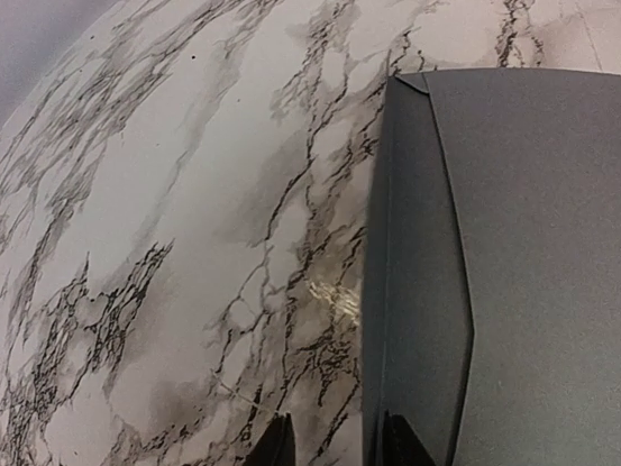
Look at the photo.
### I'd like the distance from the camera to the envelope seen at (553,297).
4.0 in.

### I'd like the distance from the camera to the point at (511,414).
3.6 in.

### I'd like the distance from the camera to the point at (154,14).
10.5 in.

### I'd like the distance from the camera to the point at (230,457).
4.5 in.

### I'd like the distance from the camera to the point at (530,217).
4.5 in.

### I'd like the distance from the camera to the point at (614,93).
4.7 in.

